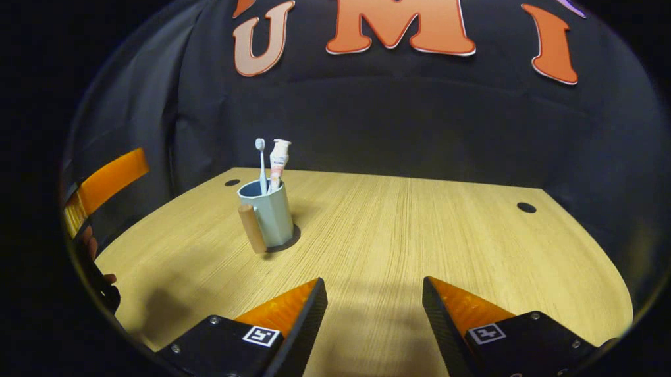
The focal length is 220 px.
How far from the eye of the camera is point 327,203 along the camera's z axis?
0.522 meters

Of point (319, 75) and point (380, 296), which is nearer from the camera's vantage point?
point (380, 296)

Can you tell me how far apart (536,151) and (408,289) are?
19.21 inches

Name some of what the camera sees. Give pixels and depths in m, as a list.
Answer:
- desk [527,207]: 0.379 m
- cup [270,213]: 0.334 m
- coaster [290,241]: 0.386 m

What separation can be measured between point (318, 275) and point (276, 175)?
19.0cm

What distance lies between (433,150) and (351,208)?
0.262 metres

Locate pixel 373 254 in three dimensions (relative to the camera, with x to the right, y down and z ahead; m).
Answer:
(0.062, 0.126, 0.335)

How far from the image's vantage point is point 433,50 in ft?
1.078

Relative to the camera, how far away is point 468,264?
0.885 ft

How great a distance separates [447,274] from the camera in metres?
0.260

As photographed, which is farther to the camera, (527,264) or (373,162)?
(373,162)

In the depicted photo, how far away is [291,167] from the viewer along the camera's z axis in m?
0.712

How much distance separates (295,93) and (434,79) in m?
0.372

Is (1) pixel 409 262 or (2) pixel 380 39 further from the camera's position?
(2) pixel 380 39

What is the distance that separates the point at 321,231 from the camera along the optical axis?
41.5cm

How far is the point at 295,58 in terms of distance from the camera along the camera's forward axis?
1.538 feet

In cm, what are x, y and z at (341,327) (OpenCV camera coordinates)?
(-0.1, 19.1, 20.4)

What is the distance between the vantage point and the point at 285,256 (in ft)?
1.132
